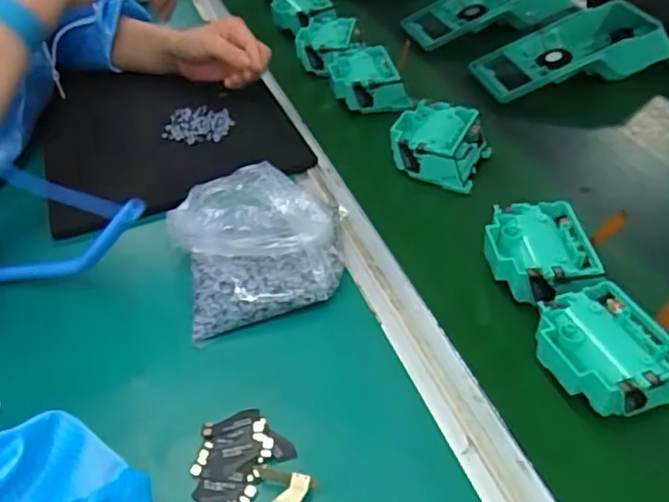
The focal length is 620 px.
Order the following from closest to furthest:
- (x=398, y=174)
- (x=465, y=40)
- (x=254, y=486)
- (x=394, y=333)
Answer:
1. (x=254, y=486)
2. (x=394, y=333)
3. (x=398, y=174)
4. (x=465, y=40)

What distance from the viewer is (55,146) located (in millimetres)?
605

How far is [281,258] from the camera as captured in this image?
0.463m

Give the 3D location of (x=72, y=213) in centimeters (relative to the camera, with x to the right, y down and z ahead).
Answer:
(-23.3, -3.3, 52.1)

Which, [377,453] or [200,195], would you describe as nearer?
[377,453]

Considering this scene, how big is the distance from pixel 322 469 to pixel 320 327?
0.112 meters

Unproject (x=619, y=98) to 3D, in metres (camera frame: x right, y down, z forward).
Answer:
(0.295, -0.161, 0.702)

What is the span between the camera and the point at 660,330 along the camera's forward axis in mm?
409

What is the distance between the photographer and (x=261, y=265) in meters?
0.464

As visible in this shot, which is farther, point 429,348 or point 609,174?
point 609,174

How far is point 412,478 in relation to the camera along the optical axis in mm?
366

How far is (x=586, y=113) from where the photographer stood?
2.280 feet

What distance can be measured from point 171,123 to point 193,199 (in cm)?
16.3

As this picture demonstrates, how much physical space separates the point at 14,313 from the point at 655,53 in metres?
0.687

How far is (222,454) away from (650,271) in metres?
0.390

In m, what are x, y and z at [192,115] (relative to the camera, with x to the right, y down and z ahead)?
(-0.153, -0.144, 0.642)

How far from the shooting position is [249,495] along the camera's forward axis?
0.356 meters

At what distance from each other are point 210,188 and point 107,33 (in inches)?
12.28

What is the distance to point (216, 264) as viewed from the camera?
0.461 m

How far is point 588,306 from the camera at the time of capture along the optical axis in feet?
1.385

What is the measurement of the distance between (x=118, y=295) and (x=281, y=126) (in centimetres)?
23.7

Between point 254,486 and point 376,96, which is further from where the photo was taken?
point 376,96

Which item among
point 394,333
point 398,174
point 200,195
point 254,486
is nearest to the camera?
point 254,486
